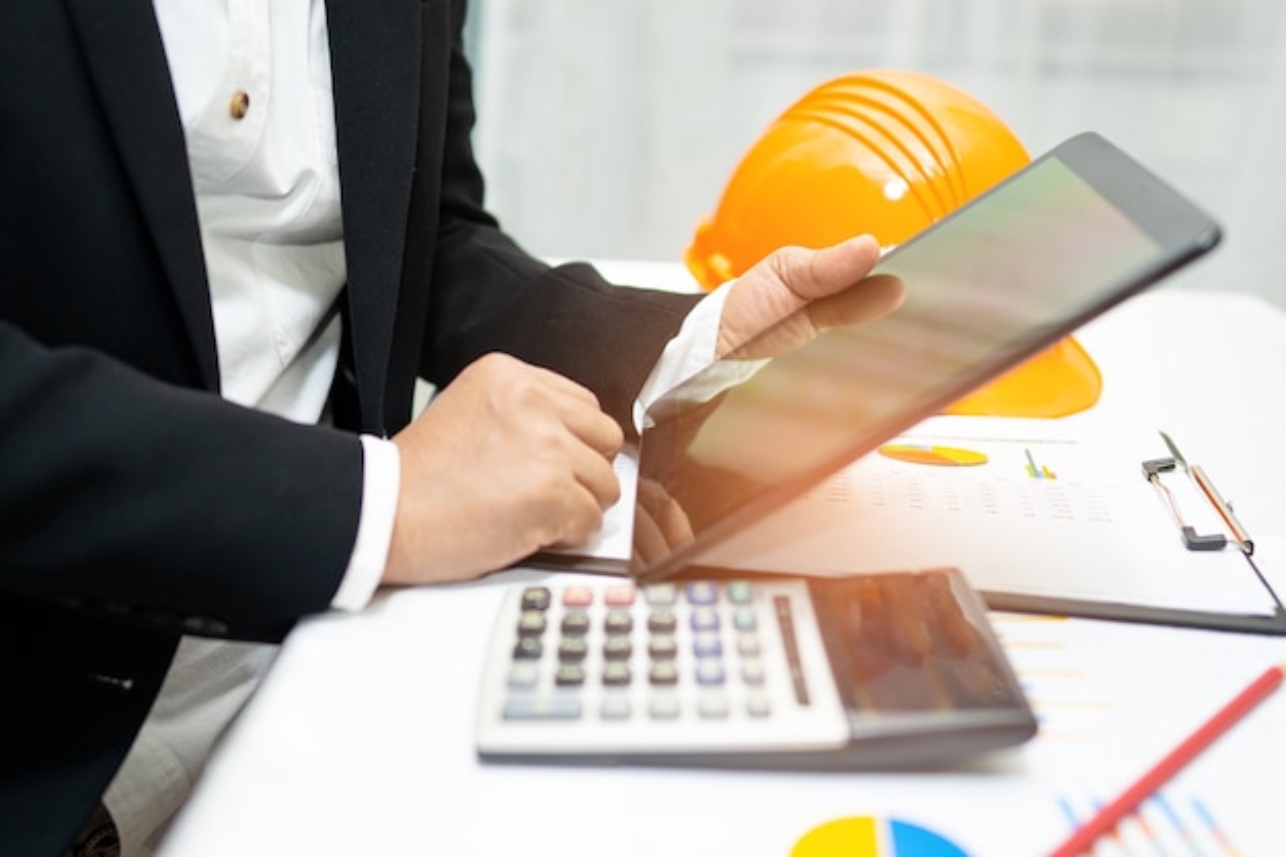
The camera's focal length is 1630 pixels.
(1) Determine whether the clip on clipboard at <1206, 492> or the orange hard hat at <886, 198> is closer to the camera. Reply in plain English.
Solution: Between the orange hard hat at <886, 198> and the clip on clipboard at <1206, 492>, the nearer to the camera turns out to be the clip on clipboard.
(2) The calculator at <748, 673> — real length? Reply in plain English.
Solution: The length of the calculator at <748, 673> is about 18.2 cm.
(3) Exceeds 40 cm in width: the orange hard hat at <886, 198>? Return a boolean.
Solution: false
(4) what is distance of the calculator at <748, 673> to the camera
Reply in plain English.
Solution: The calculator at <748, 673> appears at a camera distance of 56.1 cm.
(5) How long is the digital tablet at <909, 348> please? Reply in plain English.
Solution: The length of the digital tablet at <909, 348> is about 24.4 cm.
